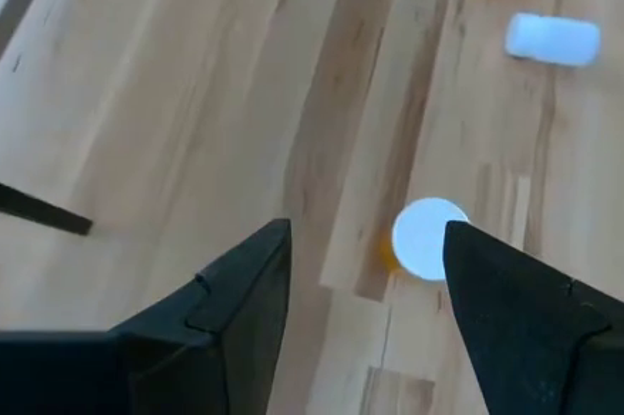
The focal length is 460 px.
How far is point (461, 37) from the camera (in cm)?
36.8
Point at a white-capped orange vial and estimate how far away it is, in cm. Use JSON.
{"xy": [424, 240], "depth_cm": 25.2}
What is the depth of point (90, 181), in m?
0.314
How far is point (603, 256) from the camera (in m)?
0.324
